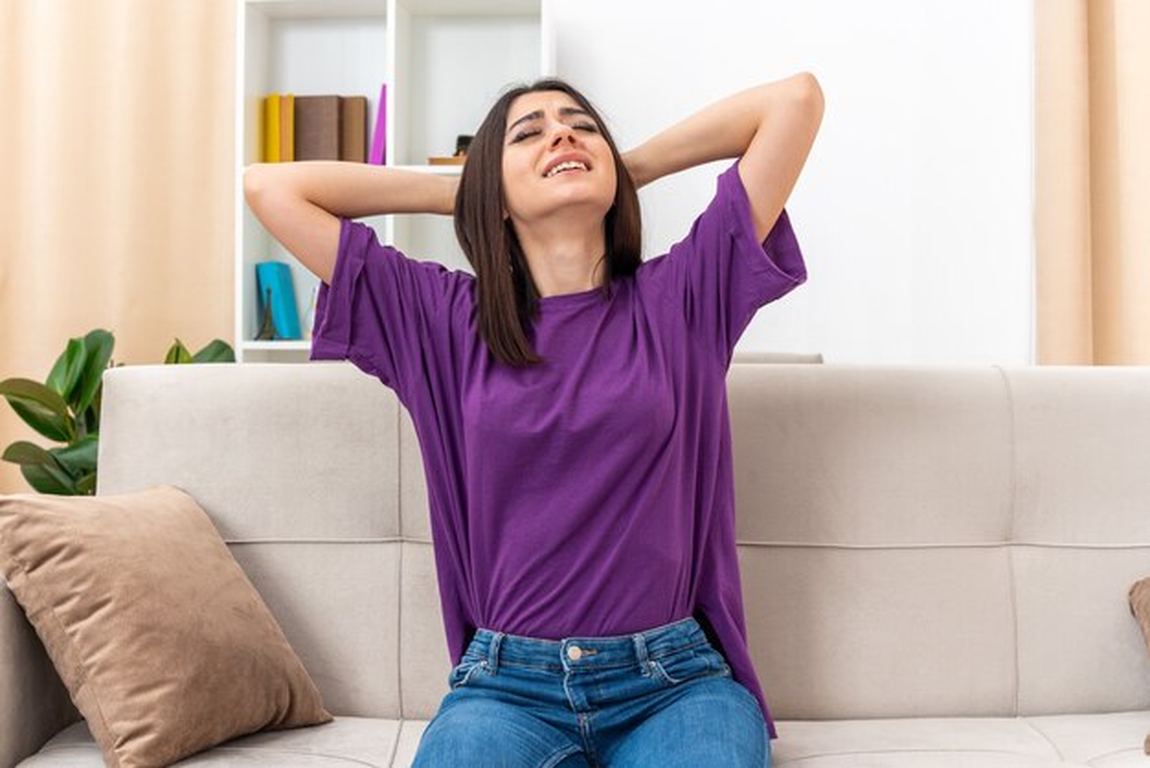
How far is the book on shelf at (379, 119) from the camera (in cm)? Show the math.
Edge pixels: (381, 84), (380, 165)
Real size ≈ 21.2 cm
Size in pixels = √((381 - 380)² + (165 - 84)²) = 81 px
Focal length ≈ 1210 px
Depth = focal length × real size / size in pixels = 1210 × 21.2 / 81 = 316.7 cm
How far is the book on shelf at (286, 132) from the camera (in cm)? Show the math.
Edge pixels: (287, 94), (287, 161)
Real size ≈ 17.8 cm
Size in pixels = 161 - 94 = 67 px
Depth = focal length × real size / size in pixels = 1210 × 17.8 / 67 = 321.5 cm
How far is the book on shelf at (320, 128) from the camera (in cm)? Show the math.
Edge pixels: (317, 95), (317, 160)
Real size ≈ 17.2 cm
Size in pixels = 160 - 95 = 65 px
Depth = focal length × real size / size in pixels = 1210 × 17.2 / 65 = 320.2 cm
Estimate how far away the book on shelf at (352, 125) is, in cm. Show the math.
Edge pixels: (354, 95), (354, 162)
Real size ≈ 17.8 cm
Size in pixels = 162 - 95 = 67 px
Depth = focal length × real size / size in pixels = 1210 × 17.8 / 67 = 321.5 cm
